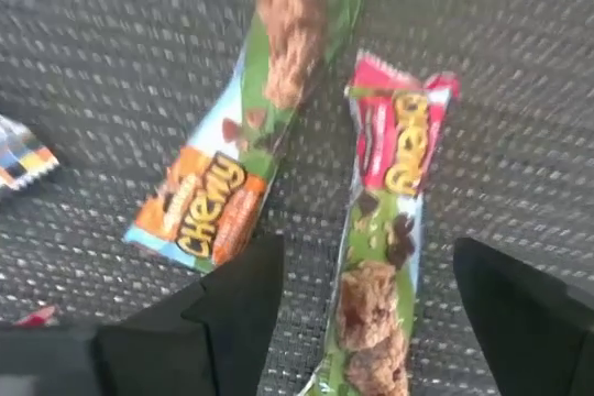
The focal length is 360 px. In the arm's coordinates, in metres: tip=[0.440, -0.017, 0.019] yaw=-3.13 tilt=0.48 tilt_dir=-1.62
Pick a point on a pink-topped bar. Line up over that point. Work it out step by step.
Pink-topped bar: pixel (383, 264)
Spot straight below the gripper: (372, 257)
Gap right in the picture ≈ 0.003 m
Gap up in the picture ≈ -0.002 m
Picture right, in the arm's axes = (cos(yaw), sin(yaw)) = (cos(-3.13), sin(-3.13)) = (-1.000, -0.012)
Picture up, in the arm's axes = (-sin(yaw), cos(yaw)) = (0.012, -1.000)
Move = gap right × picture right + gap up × picture up = 0.003 × (-1.000, -0.012) + (-0.002) × (0.012, -1.000) = (-0.003, 0.002) m
New position = tip + move = (0.440, -0.017) + (-0.003, 0.002) = (0.437, -0.015) m
Length of the move = √((-0.003)² + 0.002²) = 0.004 m
Lined up already (within 0.02 m)? 0.004 < 0.02, so yes
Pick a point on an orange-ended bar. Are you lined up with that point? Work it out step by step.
Orange-ended bar: pixel (223, 187)
Spot straight below the gripper: (372, 257)
Gap right in the picture ≈ -0.046 m
Gap up in the picture ≈ 0.021 m
Picture right, in the arm's axes = (cos(yaw), sin(yaw)) = (cos(-3.13), sin(-3.13)) = (-1.000, -0.012)
Picture up, in the arm's axes = (-sin(yaw), cos(yaw)) = (0.012, -1.000)
Move = gap right × picture right + gap up × picture up = -0.046 × (-1.000, -0.012) + 0.021 × (0.012, -1.000) = (0.046, -0.020) m
New position = tip + move = (0.440, -0.017) + (0.046, -0.020) = (0.486, -0.037) m
Length of the move = √(0.046² + (-0.020)²) = 0.050 m
Lined up (within 0.02 m)? 0.050 ≥ 0.02, so no
